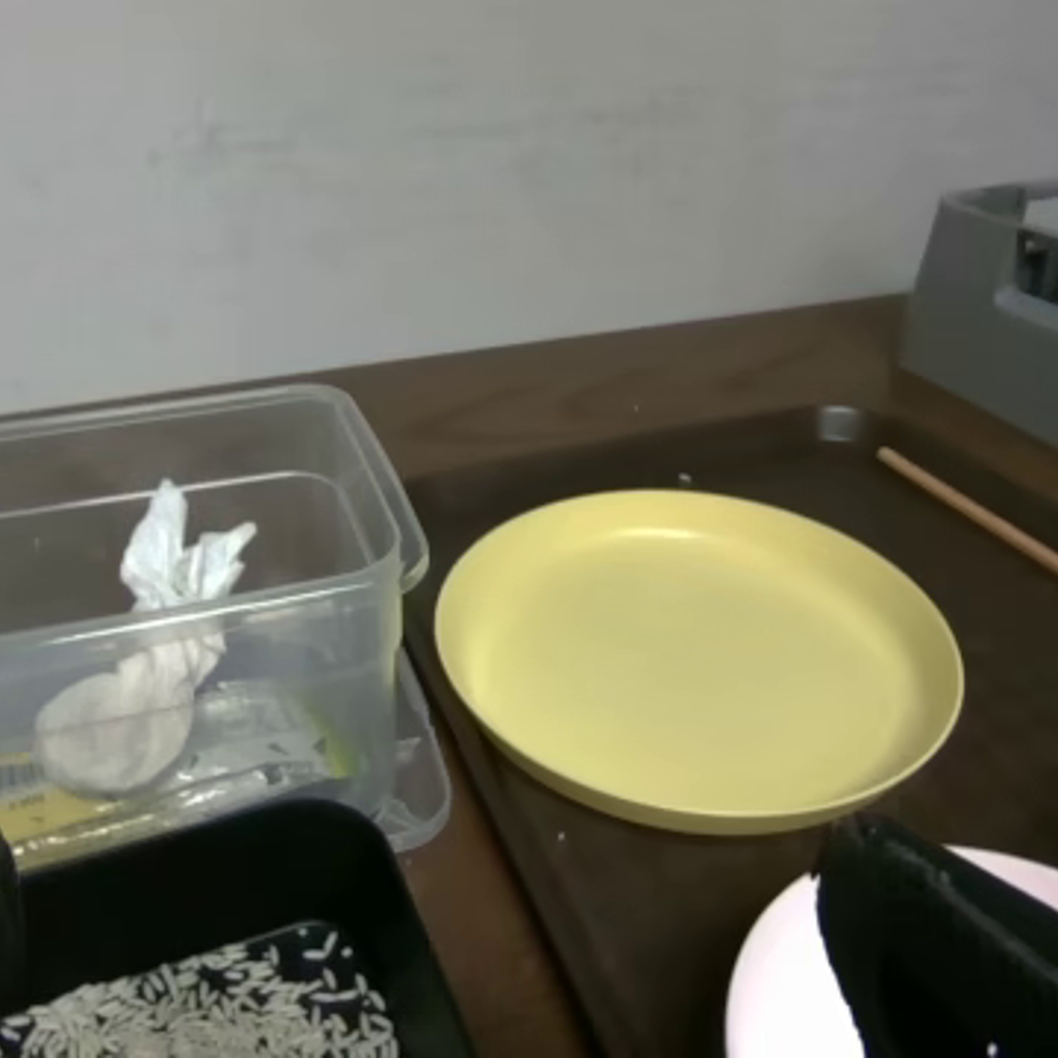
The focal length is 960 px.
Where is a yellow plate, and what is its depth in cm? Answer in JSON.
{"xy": [703, 662], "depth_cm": 35.8}
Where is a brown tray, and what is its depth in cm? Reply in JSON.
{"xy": [1056, 780], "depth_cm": 30.7}
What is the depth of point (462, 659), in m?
0.354
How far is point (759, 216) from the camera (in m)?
0.636
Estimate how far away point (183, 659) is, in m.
0.245
